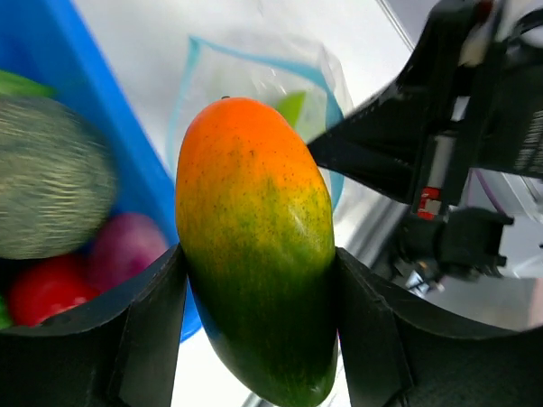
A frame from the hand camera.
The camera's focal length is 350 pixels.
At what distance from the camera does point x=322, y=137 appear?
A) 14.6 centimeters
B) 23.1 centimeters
B
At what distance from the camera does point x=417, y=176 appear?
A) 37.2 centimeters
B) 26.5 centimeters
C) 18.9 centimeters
C
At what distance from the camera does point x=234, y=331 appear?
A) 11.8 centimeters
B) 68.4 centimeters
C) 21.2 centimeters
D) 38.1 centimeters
A
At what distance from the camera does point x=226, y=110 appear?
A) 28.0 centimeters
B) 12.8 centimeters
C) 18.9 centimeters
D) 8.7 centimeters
B
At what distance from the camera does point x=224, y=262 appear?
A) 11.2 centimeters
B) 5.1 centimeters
A
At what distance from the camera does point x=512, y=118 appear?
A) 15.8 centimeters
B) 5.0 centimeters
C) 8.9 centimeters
A
